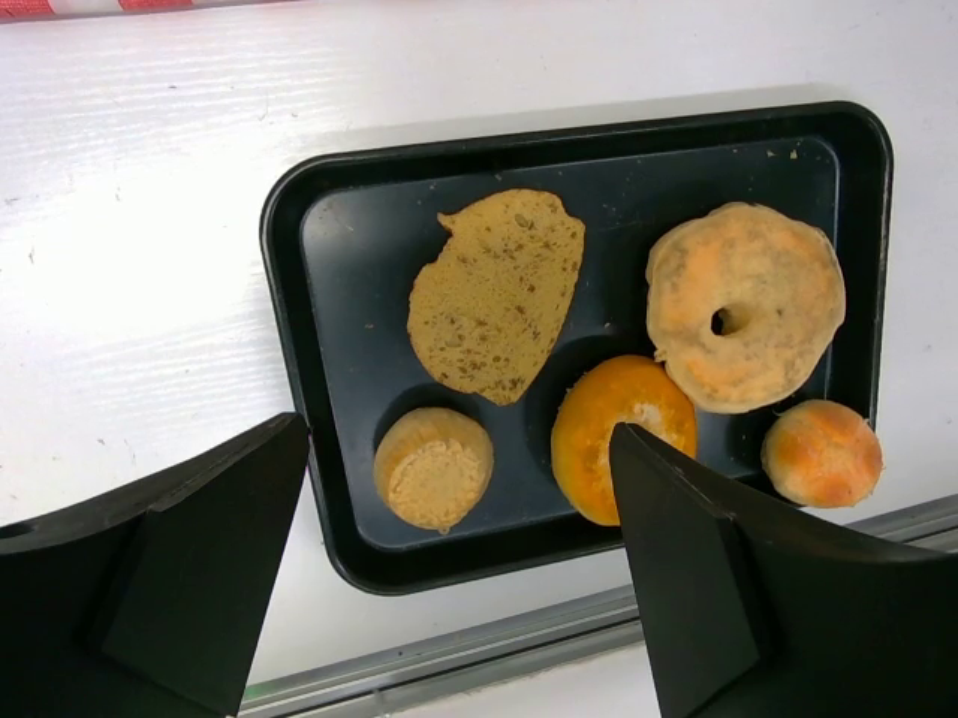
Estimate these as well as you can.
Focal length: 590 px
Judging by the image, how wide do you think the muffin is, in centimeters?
6.1
